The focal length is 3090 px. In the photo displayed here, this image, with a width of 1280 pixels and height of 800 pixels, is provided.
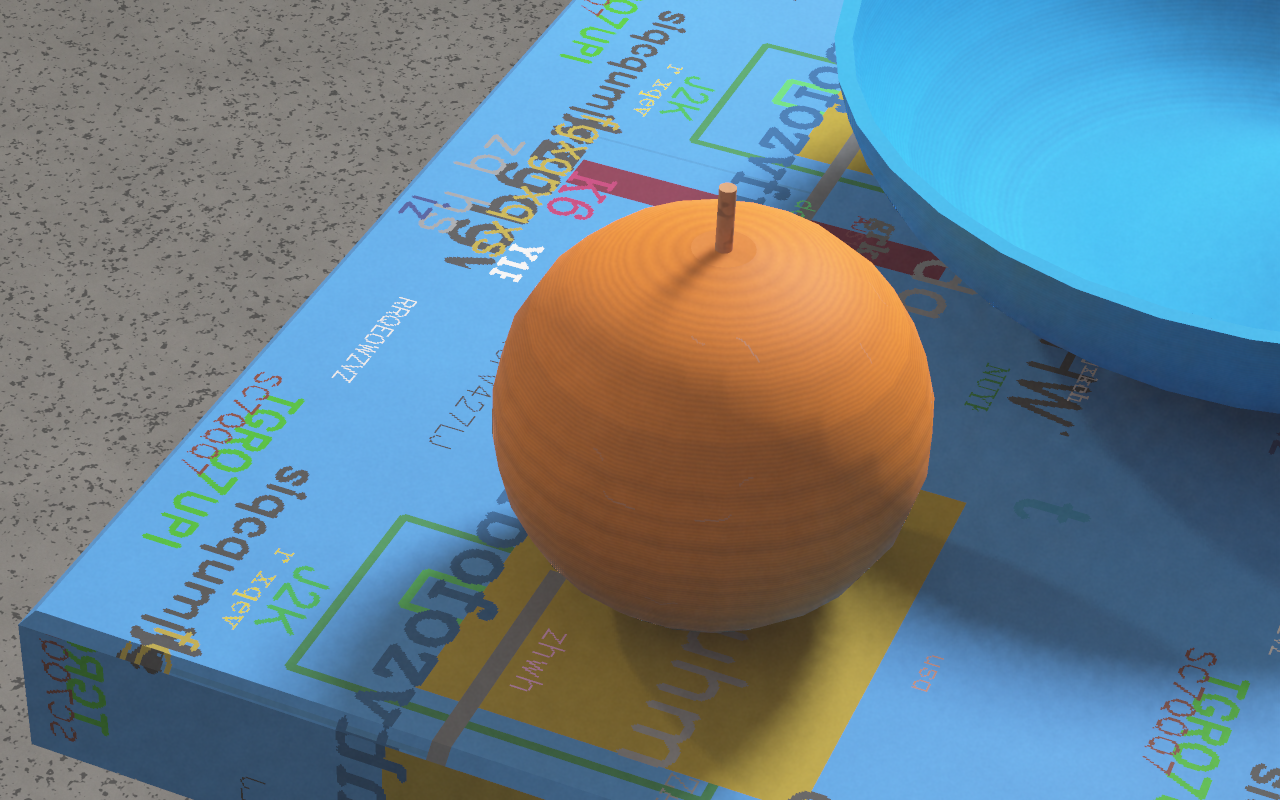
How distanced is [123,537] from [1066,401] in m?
0.15

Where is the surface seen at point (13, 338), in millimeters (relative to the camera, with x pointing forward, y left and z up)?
(1697, 344, 34)

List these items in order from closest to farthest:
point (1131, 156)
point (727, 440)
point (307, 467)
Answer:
point (727, 440) → point (307, 467) → point (1131, 156)

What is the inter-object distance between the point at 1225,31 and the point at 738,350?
188 mm

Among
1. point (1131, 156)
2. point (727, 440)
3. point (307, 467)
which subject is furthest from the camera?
point (1131, 156)

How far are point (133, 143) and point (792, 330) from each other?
147.8cm

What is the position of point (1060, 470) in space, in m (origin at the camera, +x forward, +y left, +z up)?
(0.487, -0.066, -0.011)

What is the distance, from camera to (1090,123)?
21.86 inches

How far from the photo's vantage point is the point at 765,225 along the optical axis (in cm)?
43.6

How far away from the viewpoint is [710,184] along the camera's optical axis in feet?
1.80

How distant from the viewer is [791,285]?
1.394ft

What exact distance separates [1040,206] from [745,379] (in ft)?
0.44

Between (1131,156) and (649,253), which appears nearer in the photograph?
(649,253)

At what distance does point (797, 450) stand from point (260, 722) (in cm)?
8.9

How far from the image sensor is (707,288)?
423mm

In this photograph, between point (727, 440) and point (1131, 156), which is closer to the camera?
point (727, 440)

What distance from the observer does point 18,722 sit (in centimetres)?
145.9

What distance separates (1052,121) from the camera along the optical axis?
0.55 metres

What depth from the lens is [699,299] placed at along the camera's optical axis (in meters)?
0.42

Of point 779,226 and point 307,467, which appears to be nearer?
point 779,226

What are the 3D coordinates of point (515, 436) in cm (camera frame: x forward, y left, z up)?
(43.2, 1.7, -0.5)

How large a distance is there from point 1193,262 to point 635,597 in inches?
5.58

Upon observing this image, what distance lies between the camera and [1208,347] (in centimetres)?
45.4
